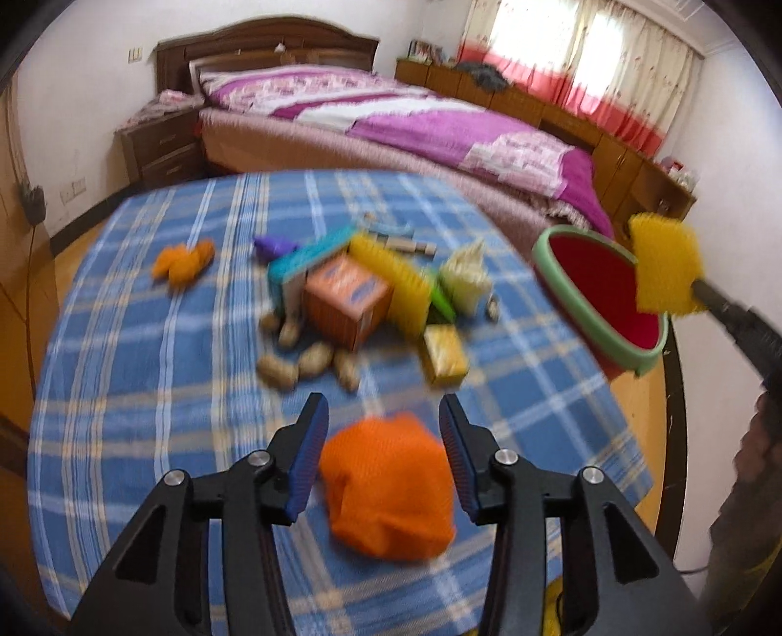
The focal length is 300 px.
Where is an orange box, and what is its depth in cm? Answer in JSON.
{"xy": [346, 301], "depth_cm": 19.9}
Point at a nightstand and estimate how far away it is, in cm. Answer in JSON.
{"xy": [164, 153], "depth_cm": 105.4}
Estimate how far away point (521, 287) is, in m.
0.321
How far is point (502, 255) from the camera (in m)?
0.357
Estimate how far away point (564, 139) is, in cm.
213.0
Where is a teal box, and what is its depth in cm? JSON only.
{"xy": [286, 274], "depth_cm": 20.0}
